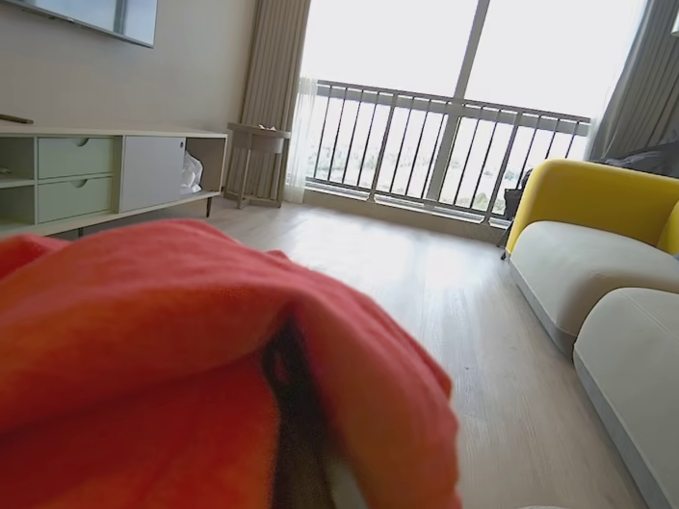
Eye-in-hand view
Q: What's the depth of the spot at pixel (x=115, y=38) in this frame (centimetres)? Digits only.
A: 192.3
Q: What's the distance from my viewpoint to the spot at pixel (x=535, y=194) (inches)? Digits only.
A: 101.4
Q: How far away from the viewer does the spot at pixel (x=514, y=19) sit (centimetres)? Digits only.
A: 326.3
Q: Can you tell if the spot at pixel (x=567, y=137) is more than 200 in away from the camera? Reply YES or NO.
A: NO
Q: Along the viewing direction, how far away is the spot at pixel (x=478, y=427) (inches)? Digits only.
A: 47.8
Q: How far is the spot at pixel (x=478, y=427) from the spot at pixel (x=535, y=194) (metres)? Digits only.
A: 1.658
